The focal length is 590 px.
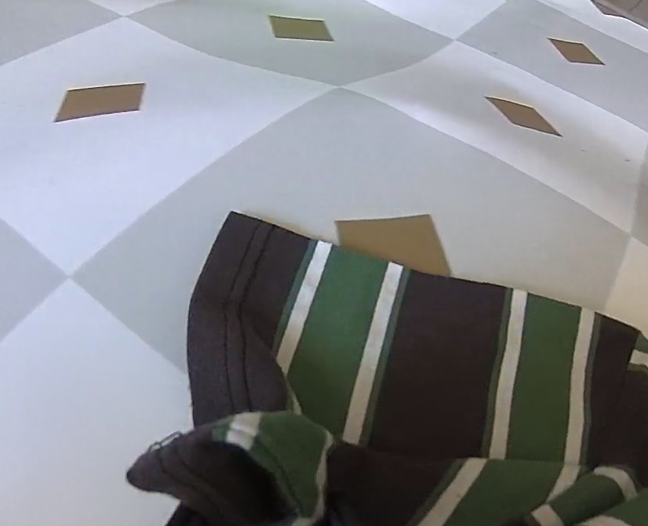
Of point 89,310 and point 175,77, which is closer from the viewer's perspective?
point 89,310

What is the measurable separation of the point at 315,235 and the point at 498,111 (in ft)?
0.60

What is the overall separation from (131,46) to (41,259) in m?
0.19

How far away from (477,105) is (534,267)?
149 mm

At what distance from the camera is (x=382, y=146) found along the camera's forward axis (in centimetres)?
28.5

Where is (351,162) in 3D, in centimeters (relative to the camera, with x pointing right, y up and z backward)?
(1.3, 4.7, -27.3)

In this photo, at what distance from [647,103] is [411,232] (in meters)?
0.33

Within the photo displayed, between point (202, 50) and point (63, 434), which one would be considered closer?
point (63, 434)

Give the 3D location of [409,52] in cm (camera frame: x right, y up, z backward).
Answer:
(6.7, 16.2, -42.2)

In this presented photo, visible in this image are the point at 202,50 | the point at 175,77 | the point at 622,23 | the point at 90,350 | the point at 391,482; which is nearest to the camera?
the point at 391,482

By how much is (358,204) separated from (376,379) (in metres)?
0.09

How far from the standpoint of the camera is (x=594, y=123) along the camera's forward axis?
0.39m

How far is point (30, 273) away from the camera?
199 millimetres

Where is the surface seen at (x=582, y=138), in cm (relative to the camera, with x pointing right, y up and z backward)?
(17.6, 9.1, -36.8)

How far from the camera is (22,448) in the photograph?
0.524 feet

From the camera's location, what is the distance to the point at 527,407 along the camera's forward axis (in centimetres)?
18.0

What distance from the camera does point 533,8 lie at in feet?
1.76

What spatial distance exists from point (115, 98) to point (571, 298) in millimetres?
241

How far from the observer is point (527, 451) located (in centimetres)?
17.2

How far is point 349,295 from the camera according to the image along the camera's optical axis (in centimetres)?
19.9

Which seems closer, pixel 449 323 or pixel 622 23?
pixel 449 323

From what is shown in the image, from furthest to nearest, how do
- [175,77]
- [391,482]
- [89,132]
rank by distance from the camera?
[175,77] > [89,132] > [391,482]

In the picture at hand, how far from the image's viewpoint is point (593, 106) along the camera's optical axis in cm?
41.2
